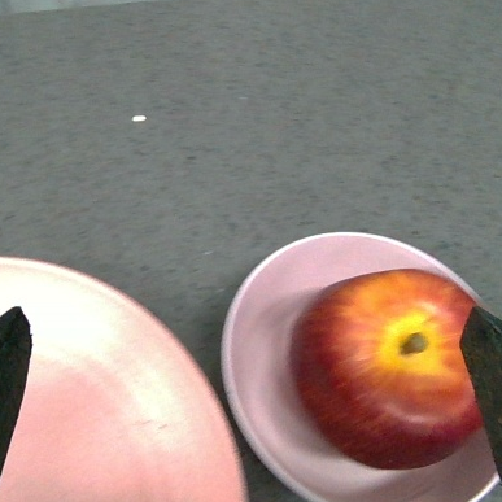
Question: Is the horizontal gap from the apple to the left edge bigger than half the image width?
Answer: Yes

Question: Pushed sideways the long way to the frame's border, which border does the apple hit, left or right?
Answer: Left

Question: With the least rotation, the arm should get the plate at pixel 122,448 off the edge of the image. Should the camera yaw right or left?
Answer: Right

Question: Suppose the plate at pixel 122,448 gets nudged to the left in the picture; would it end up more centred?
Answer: No

